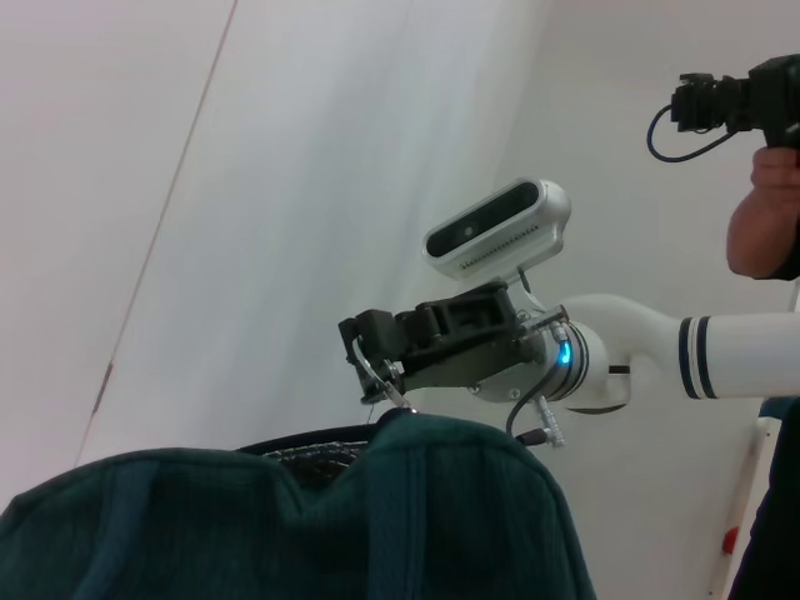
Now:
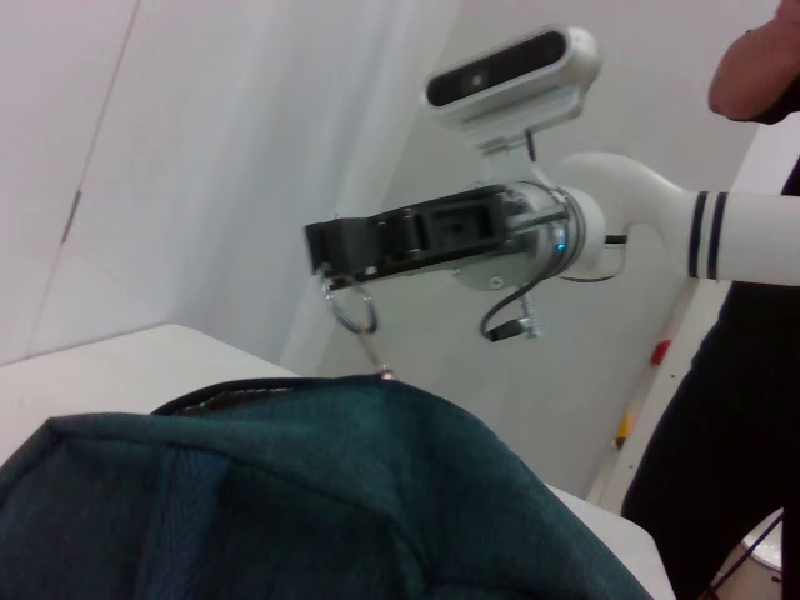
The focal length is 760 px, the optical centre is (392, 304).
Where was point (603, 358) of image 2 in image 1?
[669, 549]
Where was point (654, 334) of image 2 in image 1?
[722, 520]
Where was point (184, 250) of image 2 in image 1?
[215, 430]
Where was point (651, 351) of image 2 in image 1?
[722, 539]
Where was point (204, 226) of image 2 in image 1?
[235, 407]
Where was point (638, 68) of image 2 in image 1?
[657, 255]
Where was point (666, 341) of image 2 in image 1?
[734, 528]
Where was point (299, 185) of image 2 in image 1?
[331, 373]
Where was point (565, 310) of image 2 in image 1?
[621, 498]
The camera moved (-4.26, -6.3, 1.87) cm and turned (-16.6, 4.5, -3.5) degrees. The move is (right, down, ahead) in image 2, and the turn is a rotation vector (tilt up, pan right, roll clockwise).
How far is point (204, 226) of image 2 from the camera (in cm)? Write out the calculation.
Match in image 1: (235, 407)
Lens distortion: small
With the camera's turn undone = (235, 407) rotated by (16.6, -4.5, 3.5) degrees = (171, 173)
Shift in y = 173 - 226 = -53 px
Pixels from centre = 173 - 304 = -131 px
Depth = (focal length · move down - pixels from centre · move ahead) / shift = (760 · (-6.3) - (-131) · 1.87) / (-53) = (-4788 - (-244.97)) / (-53) = -4543.03 / (-53) = 85.7 cm
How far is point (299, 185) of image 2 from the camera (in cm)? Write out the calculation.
Match in image 1: (331, 373)
Lens distortion: small
With the camera's turn undone = (331, 373) rotated by (16.6, -4.5, 3.5) degrees = (271, 144)
Shift in y = 144 - 185 = -41 px
Pixels from centre = 144 - 304 = -160 px
Depth = (focal length · move down - pixels from centre · move ahead) / shift = (760 · (-6.3) - (-160) · 1.87) / (-41) = (-4788 - (-299.2)) / (-41) = -4488.8 / (-41) = 109.5 cm
